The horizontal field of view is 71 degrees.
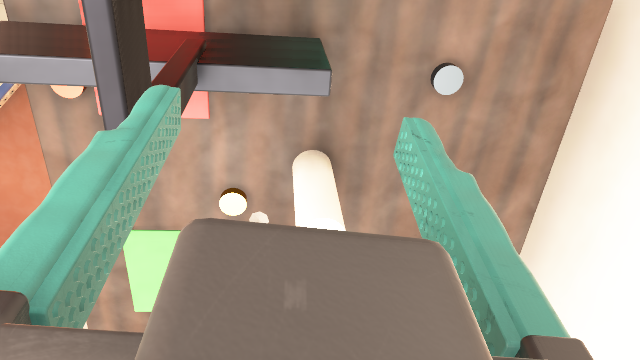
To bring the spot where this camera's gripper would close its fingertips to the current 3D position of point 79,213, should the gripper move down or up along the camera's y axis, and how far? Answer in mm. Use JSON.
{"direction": "down", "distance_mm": 28}

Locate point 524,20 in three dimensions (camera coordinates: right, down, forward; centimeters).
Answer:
(18.4, -14.3, 40.4)

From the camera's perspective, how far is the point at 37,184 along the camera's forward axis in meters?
1.490

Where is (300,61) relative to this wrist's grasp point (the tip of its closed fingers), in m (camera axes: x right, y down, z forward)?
(-0.004, -0.064, 0.157)

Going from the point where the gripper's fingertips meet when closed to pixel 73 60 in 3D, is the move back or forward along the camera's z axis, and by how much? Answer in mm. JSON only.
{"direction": "forward", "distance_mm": 127}

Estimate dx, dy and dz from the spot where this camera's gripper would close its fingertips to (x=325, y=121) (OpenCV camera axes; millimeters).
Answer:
(16, -36, 270)

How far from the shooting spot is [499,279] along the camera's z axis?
97 mm

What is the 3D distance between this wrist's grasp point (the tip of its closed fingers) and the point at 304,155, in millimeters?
277

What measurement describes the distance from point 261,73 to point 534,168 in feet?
1.076

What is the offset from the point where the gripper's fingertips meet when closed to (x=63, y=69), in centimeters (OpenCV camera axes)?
(-15.9, -5.2, 12.9)

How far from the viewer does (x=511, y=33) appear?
16.09 inches

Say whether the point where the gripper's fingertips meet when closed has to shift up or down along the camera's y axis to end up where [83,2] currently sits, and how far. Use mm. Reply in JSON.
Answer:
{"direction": "up", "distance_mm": 38}

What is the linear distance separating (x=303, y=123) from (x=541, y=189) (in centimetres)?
27.6

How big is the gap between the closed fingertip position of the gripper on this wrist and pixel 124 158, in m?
0.067

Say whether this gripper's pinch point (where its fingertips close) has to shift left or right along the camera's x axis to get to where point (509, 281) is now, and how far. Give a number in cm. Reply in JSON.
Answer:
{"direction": "right", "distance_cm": 5.1}

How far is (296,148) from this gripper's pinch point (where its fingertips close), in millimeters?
282

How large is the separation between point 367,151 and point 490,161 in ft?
0.437

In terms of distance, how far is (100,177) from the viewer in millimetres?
105

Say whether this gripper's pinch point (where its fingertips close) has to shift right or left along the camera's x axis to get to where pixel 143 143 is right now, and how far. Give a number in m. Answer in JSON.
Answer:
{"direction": "left", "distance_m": 0.038}

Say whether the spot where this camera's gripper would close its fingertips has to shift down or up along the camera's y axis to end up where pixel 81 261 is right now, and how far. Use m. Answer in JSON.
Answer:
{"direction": "down", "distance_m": 0.037}
